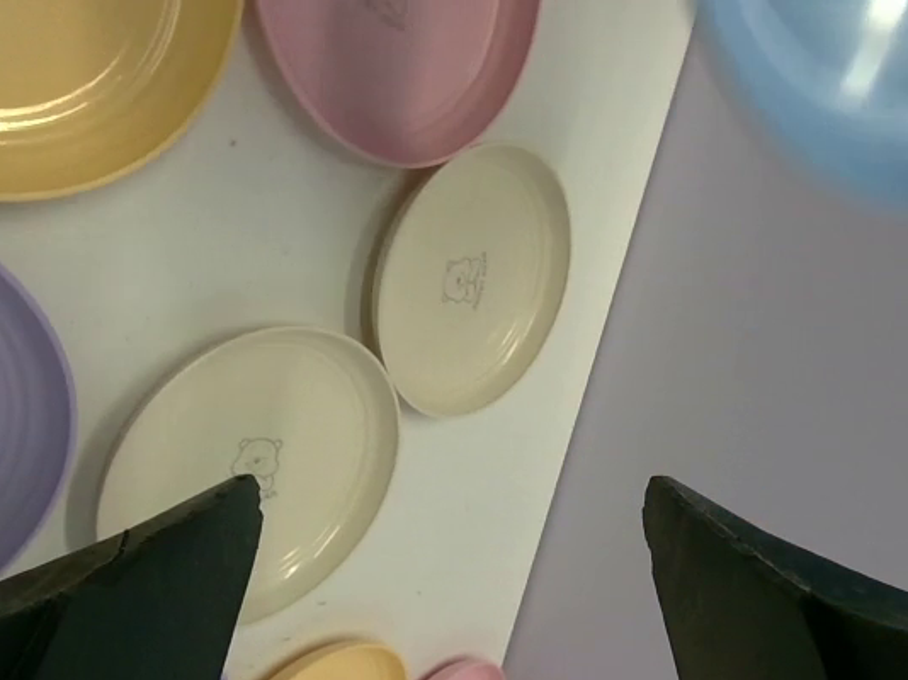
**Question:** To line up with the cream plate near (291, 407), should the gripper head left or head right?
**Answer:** left

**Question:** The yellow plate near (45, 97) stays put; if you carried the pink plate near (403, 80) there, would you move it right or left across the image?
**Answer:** left

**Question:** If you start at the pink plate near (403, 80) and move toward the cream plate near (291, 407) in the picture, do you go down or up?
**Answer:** down

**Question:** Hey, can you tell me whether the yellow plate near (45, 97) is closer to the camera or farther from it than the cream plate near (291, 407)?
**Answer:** closer

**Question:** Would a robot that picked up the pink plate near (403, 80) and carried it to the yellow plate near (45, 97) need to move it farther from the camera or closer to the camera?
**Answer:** closer

